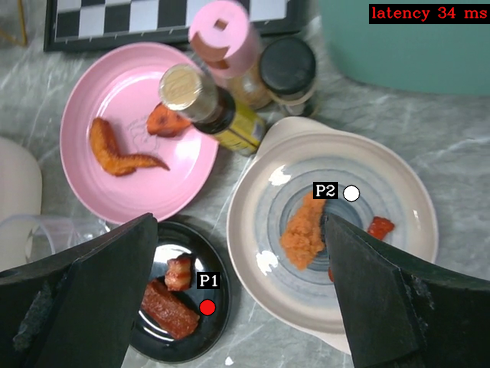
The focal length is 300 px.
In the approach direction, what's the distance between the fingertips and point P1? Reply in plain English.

2.1 centimetres more.

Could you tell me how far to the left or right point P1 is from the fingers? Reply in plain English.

Estimate: 4.1 centimetres to the left.

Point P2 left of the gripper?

Nope.

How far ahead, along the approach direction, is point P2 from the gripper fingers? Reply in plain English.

That'd be 9.3 centimetres.

